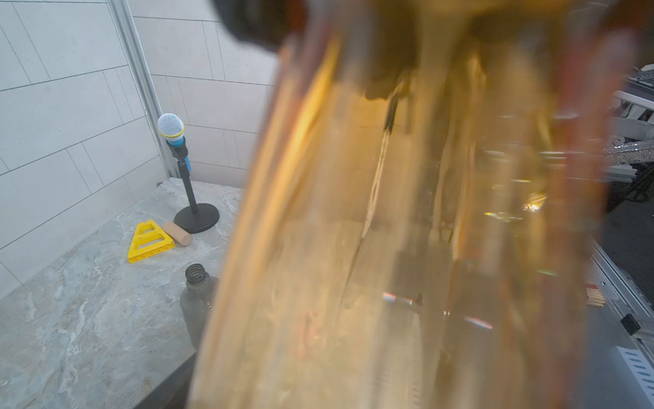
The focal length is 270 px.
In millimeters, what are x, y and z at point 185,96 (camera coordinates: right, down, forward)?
(-410, -294, 789)

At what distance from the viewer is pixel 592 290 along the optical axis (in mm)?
551

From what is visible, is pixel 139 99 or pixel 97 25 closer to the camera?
pixel 97 25

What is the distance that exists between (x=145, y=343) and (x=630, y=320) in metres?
0.907

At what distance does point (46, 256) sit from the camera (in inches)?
24.29

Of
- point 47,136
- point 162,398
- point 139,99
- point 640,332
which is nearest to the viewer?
point 162,398

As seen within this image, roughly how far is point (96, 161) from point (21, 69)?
0.211m

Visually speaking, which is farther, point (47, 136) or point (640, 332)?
point (47, 136)

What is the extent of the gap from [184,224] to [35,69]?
40.2 cm

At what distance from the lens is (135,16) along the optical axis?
707 mm

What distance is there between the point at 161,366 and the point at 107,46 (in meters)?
0.702

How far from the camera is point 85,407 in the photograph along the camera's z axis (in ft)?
1.306

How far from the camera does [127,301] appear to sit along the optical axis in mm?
531

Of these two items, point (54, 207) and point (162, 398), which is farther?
point (54, 207)

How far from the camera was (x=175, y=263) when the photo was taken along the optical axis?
1.994 feet

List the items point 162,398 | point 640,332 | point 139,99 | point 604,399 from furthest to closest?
point 139,99 > point 640,332 > point 604,399 > point 162,398

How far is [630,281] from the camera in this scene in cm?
59.1

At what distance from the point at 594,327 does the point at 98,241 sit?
1092 mm

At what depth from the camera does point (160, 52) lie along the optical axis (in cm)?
73.9

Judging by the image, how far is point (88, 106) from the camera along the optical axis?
2.134ft

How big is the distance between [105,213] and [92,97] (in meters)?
0.273

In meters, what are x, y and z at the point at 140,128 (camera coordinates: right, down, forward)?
(-0.534, -0.205, 0.781)

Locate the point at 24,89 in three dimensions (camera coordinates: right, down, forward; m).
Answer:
(-0.593, -0.213, 0.541)
